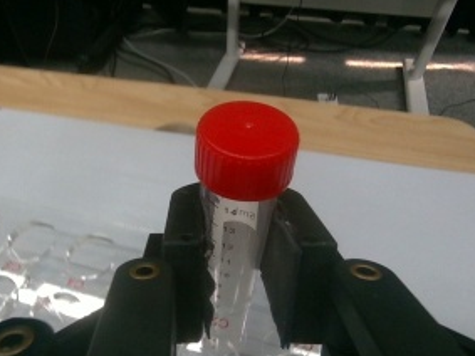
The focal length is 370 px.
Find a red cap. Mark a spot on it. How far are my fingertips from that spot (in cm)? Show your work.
Where the fingertips would meet: at (226, 217), depth ≈ 11.2 cm
Red cap: at (245, 133), depth ≈ 6.0 cm
Forward = object depth - fingertip depth = 6.0 - 11.2 = -5.2 cm
Right of the fingertips ≈ -0.1 cm
Down from the fingertips ≈ -1.7 cm
Distance = √(forward² + right² + down²) = √((-5.2)² + (-0.1)² + (-1.7)²) = 5.5 cm
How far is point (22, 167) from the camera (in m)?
0.261
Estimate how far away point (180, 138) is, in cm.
27.8
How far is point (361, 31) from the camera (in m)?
1.773
